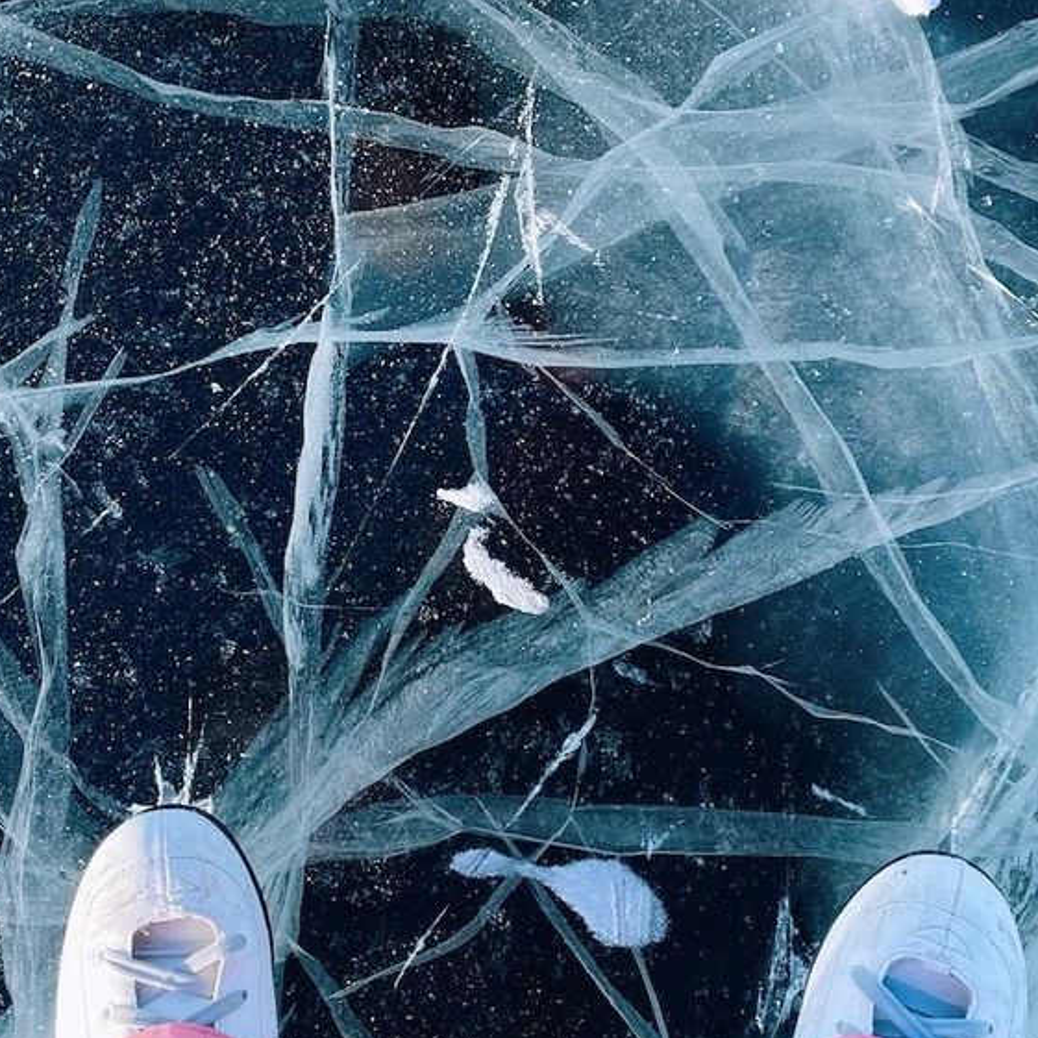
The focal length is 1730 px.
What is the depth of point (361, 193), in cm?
66.0
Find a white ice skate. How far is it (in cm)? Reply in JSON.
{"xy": [165, 944], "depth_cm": 64.2}
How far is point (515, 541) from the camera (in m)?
0.660
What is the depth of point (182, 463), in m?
0.662
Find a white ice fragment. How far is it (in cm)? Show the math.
Position in the image: (581, 892)
Edges: (450, 857), (668, 920)
Size in the image = √((668 - 450)² + (920 - 857)²) = 227 px
Physical size ≈ 8.6 cm
Distance from the camera = focal length × physical size / size in the image = 1730 × 8.6 / 227 = 65.5 cm
